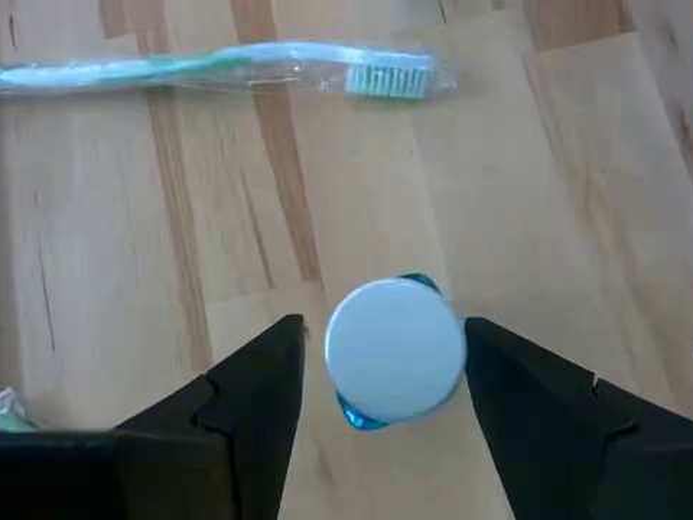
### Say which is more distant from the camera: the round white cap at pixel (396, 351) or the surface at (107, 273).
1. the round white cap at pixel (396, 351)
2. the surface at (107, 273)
2

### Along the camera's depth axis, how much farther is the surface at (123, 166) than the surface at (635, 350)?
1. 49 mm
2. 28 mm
2

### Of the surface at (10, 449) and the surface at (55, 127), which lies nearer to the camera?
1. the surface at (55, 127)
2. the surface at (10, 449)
2

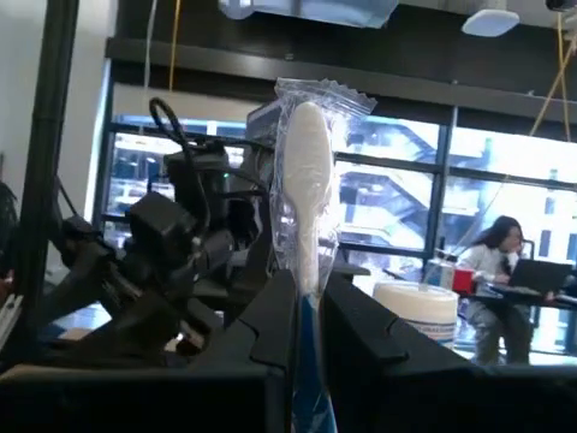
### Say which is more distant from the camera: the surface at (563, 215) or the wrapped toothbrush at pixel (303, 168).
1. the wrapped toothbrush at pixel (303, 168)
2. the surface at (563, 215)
2

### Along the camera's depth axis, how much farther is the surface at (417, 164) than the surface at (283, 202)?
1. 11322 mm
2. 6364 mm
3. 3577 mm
3

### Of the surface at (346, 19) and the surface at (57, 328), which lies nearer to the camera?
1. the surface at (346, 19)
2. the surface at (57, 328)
2

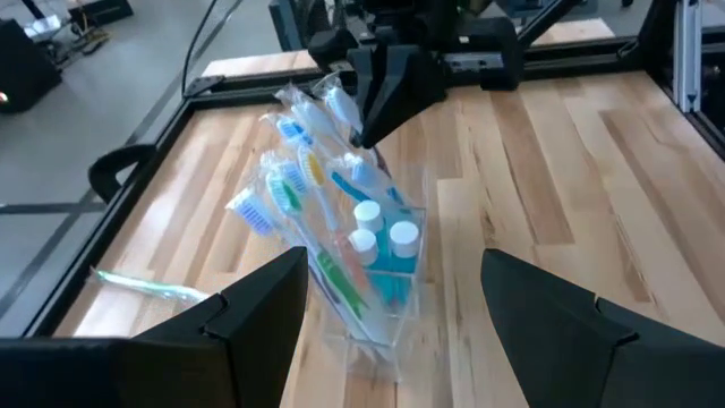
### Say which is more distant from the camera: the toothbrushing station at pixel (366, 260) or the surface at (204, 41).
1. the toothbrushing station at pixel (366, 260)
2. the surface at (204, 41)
2

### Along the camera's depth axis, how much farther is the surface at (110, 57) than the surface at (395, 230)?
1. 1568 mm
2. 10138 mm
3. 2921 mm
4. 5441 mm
3

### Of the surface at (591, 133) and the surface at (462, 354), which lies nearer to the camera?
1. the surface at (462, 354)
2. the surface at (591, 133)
1

